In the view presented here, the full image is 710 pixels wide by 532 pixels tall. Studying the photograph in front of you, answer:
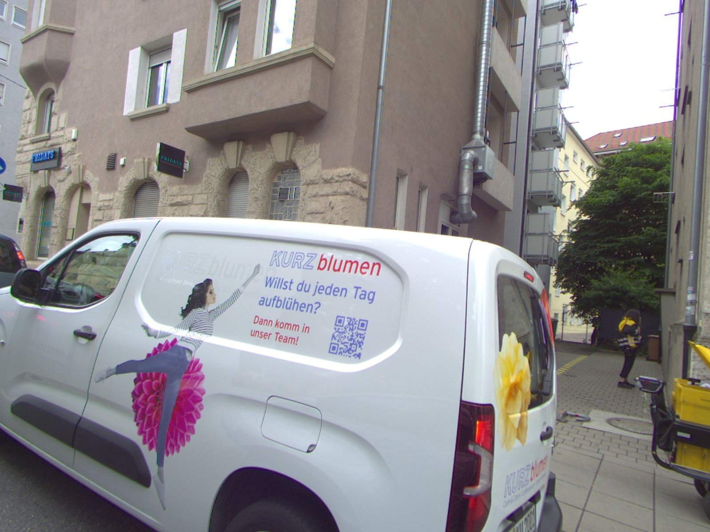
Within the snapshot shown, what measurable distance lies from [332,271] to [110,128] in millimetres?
13449

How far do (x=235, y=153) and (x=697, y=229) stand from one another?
27.6 ft

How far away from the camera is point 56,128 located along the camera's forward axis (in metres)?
14.7

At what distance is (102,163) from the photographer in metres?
12.9

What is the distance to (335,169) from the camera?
311 inches

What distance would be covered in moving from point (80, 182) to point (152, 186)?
10.9 feet

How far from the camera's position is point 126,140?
12232 mm

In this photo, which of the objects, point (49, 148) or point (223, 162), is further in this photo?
point (49, 148)

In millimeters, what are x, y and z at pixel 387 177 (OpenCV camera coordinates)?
(641, -1656, 8559)

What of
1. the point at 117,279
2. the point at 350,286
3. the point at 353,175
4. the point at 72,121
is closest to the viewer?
the point at 350,286

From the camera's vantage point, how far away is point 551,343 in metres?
2.05

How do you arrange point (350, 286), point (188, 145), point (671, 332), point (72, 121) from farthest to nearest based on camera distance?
point (72, 121) > point (188, 145) > point (671, 332) > point (350, 286)

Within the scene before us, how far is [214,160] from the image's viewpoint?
32.7ft

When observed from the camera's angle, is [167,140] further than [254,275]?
Yes

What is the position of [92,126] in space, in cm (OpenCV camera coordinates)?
(-768, -394, 1340)

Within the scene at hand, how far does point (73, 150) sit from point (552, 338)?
15.5m

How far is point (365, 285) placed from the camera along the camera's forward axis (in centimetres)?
171

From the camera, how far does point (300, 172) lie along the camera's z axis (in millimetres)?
8548

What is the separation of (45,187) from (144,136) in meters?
5.46

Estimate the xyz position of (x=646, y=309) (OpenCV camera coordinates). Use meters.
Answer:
(12.05, 1.72, 17.39)

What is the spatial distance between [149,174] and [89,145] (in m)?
3.43

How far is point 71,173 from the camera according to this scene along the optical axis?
45.6 ft

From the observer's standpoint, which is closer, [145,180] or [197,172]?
[197,172]
